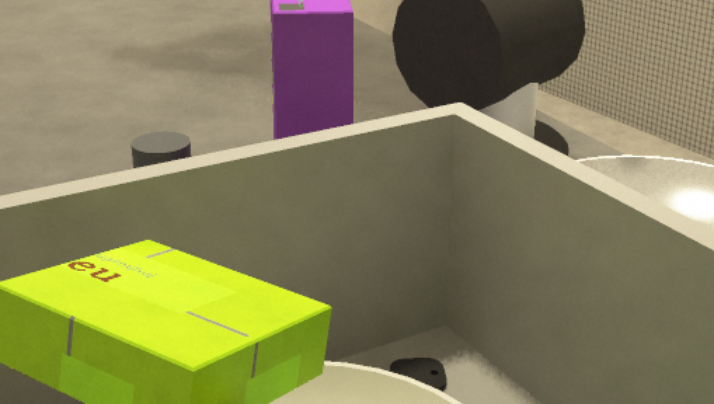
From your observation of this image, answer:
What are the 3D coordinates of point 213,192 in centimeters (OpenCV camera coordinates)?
(-6.1, -0.4, 45.9)

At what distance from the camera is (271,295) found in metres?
0.382

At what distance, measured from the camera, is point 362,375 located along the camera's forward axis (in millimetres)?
463

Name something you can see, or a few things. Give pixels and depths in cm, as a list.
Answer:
- box [159,338]: 33.4 cm

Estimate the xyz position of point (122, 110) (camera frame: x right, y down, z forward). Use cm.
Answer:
(-18.9, -7.4, 86.3)

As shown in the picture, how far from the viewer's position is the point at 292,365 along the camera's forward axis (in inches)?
14.47

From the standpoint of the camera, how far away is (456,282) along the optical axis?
54.2cm

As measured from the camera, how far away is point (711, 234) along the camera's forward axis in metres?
0.396

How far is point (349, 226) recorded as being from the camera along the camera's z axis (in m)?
0.504

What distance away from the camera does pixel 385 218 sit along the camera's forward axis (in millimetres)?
513

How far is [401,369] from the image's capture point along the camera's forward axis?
0.518 meters
